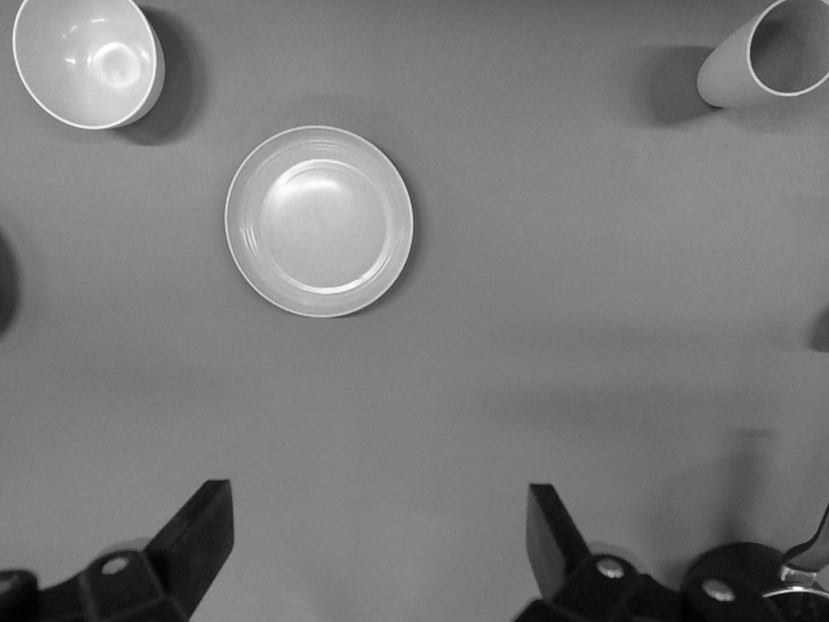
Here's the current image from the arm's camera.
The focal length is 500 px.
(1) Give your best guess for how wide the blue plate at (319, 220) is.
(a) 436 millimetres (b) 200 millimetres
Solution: b
